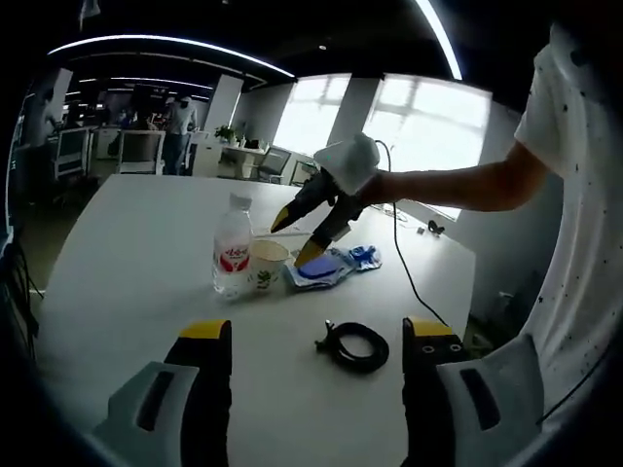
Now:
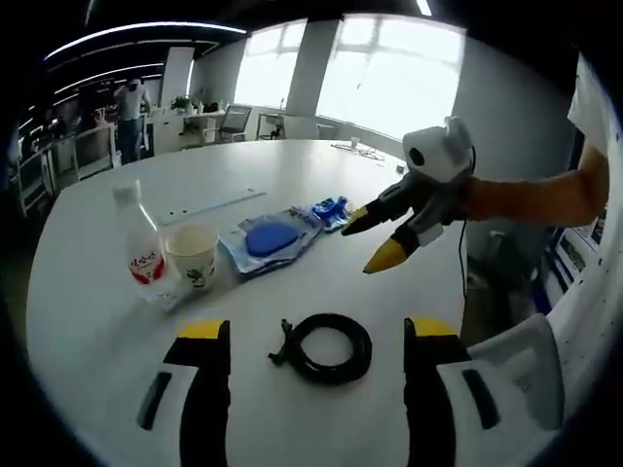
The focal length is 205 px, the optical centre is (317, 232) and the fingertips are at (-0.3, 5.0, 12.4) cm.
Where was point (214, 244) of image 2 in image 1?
[285, 258]
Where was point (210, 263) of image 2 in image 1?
[277, 271]
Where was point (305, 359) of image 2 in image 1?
[341, 349]
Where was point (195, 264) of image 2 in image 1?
[269, 268]
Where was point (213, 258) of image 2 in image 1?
[280, 268]
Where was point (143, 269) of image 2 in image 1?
[233, 259]
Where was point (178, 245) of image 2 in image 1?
[255, 252]
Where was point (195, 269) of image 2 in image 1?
[267, 271]
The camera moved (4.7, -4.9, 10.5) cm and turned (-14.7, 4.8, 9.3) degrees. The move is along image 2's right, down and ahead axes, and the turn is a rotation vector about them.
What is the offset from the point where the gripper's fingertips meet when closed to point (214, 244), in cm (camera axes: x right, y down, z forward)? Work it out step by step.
In image 1: (285, 258)
Lens distortion: too large to triangulate
Estimated depth: about 22.8 cm
Right of the camera: about -12.6 cm
Down from the camera: about 1.5 cm
Offset = (right, down, depth) - fingertips = (-12.6, 1.5, 22.8) - (-0.3, 5.0, 12.4) = (-12.3, -3.5, 10.4) cm
Between the fingers? no
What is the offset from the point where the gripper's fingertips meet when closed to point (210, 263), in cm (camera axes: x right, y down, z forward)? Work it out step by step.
In image 1: (277, 271)
Lens distortion: too large to triangulate
Estimated depth: about 23.2 cm
Right of the camera: about -13.5 cm
Down from the camera: about 3.9 cm
Offset = (right, down, depth) - fingertips = (-13.5, 3.9, 23.2) - (-0.3, 5.0, 12.4) = (-13.2, -1.1, 10.8) cm
Between the fingers? no
